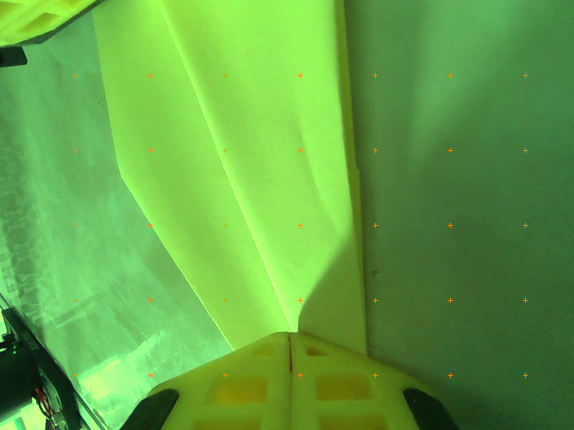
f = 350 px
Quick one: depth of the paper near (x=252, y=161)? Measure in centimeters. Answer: 8.7
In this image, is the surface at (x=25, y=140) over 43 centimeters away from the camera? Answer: No
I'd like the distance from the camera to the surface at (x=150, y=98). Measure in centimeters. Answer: 11.0
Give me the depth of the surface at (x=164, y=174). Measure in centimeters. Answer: 11.6
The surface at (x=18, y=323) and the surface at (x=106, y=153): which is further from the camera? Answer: surface at (x=18, y=323)
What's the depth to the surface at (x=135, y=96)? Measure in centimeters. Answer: 11.6
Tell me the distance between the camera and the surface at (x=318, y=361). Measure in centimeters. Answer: 7.4
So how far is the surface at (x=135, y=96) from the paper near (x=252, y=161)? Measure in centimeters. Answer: 5.7
